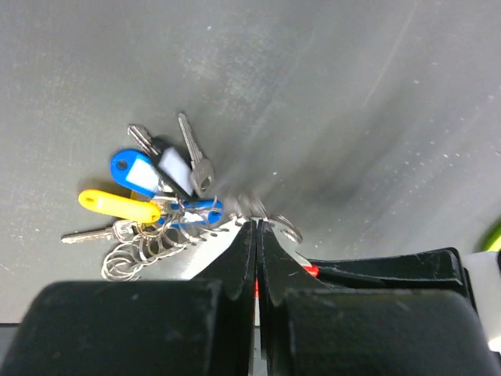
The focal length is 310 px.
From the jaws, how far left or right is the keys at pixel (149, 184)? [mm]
67 millimetres to the left

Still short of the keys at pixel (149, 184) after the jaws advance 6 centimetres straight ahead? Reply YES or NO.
NO

